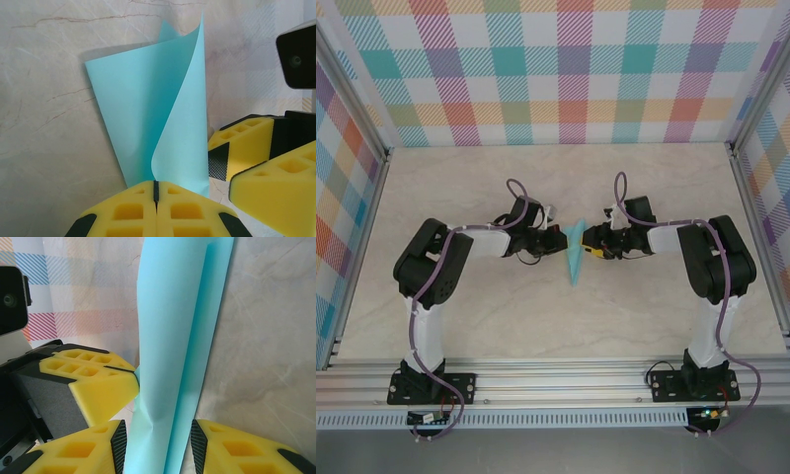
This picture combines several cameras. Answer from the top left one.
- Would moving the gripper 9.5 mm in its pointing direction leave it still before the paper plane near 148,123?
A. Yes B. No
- A
